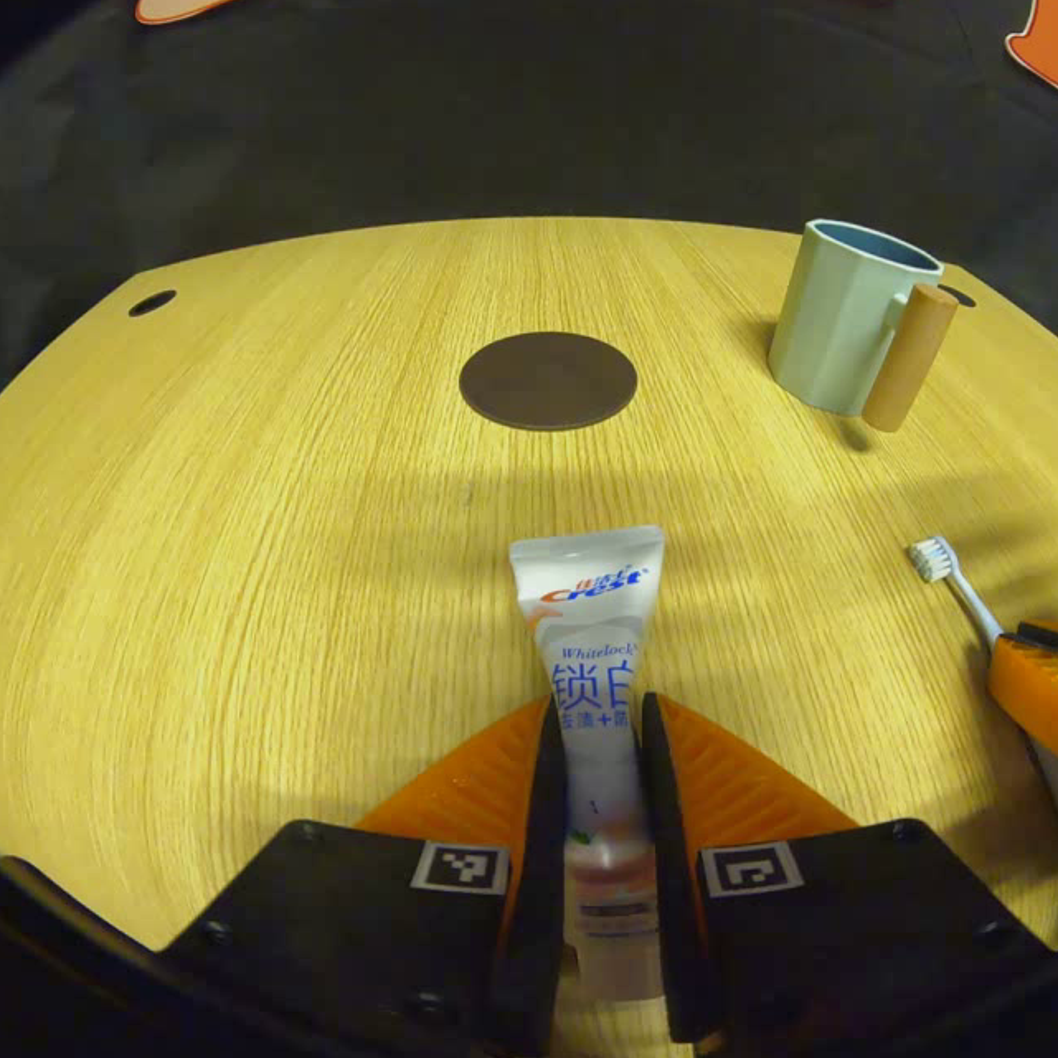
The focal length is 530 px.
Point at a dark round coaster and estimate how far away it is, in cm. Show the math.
Location: (547, 382)
Opposite edges: (459, 381), (636, 381)
Size in pixels = 636 - 459 = 177 px
Physical size ~ 9.5 cm
Distance from the camera = focal length * physical size / size in pixels = 530 * 9.5 / 177 = 28.4 cm
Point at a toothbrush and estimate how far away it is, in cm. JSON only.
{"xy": [936, 563], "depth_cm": 19.6}
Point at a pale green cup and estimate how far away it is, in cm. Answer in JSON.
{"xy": [862, 269], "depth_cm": 21.5}
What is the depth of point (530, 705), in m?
0.132
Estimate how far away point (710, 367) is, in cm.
30.1
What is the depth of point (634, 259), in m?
0.417
